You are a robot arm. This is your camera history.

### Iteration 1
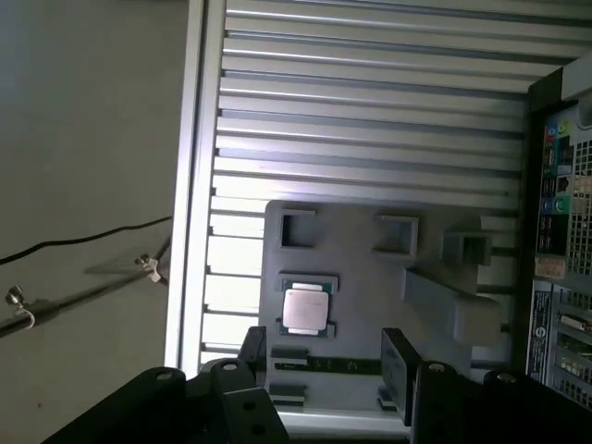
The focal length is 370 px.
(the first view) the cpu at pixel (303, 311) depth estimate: 0.35 meters

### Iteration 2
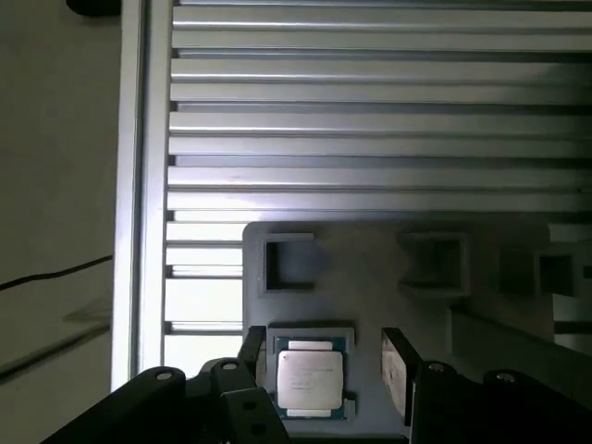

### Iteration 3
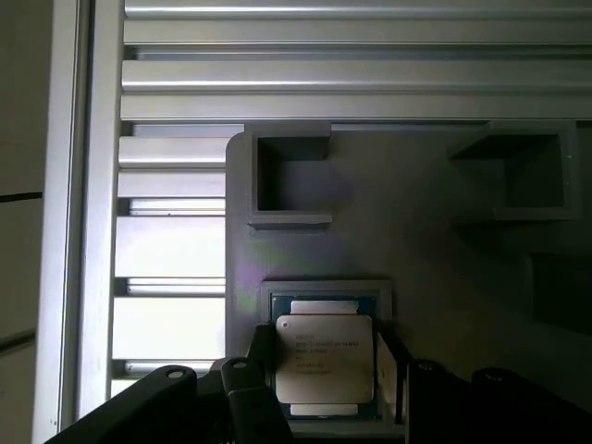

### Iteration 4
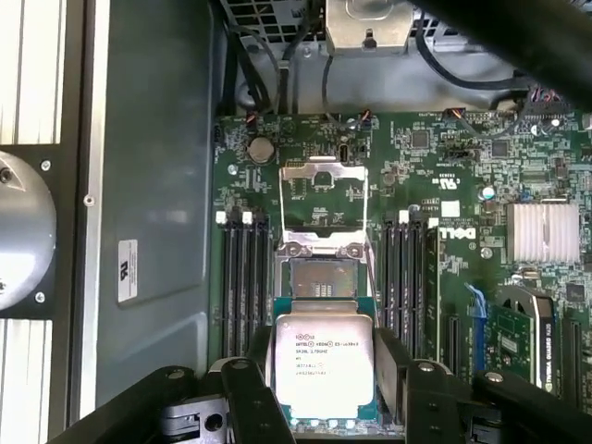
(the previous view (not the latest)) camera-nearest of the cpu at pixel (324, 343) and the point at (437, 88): the cpu at pixel (324, 343)

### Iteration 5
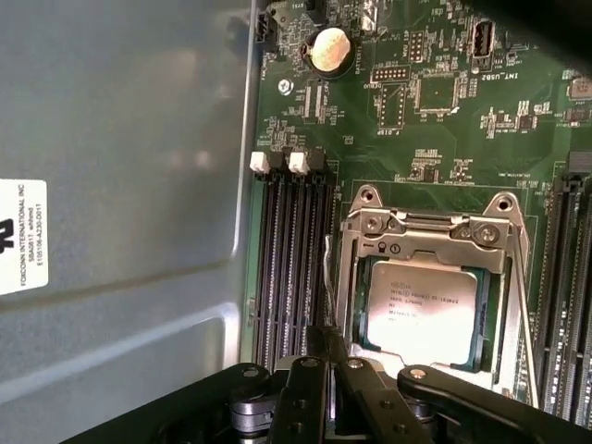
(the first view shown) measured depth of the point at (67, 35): 1.19 meters
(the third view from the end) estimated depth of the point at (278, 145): 0.15 meters
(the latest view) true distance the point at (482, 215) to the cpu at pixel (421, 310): 0.05 meters
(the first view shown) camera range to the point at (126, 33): 1.19 meters
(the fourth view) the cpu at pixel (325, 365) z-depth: 0.15 meters
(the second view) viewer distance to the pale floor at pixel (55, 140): 1.10 meters
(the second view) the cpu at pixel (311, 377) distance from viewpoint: 0.24 meters
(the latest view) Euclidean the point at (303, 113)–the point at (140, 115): 0.08 meters
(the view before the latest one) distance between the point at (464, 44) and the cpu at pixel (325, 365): 0.28 meters
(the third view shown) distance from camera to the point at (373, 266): 0.17 meters
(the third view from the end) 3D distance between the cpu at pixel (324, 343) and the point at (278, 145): 0.09 meters
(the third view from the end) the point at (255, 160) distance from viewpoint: 0.14 meters
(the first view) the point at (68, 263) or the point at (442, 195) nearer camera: the point at (442, 195)
